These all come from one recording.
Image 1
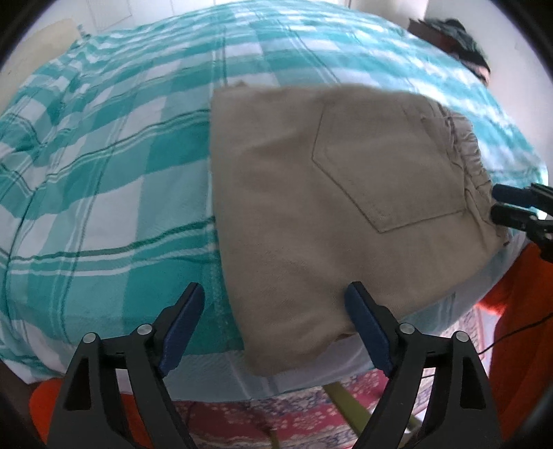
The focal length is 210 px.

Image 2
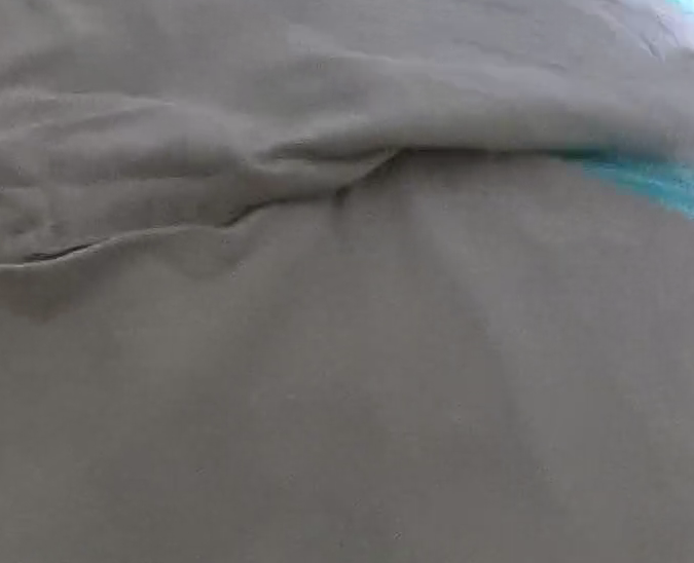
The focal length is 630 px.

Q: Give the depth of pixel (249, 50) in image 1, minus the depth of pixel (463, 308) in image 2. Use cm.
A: 16.1
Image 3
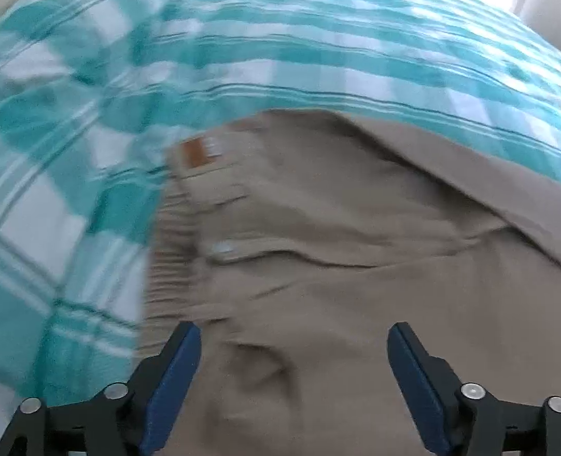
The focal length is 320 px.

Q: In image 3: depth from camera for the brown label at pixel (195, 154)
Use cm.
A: 31.4
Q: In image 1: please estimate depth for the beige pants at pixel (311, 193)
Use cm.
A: 14.9
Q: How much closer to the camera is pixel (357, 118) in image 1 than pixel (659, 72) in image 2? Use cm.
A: 13.7
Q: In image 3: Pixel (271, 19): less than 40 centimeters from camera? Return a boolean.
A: false
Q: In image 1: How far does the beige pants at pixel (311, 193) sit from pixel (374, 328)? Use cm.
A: 10.0
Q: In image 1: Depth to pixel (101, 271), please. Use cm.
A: 14.4
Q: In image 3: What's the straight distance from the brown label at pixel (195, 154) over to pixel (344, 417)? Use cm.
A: 27.0
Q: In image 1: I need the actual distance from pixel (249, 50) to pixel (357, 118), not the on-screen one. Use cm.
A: 34.2
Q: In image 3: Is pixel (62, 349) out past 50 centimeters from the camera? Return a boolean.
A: false
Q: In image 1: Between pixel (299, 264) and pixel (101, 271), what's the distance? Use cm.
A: 17.2
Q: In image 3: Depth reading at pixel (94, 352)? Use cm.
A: 19.1
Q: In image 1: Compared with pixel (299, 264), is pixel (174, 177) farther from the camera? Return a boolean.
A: true
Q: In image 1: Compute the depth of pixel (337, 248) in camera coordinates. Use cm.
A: 13.7
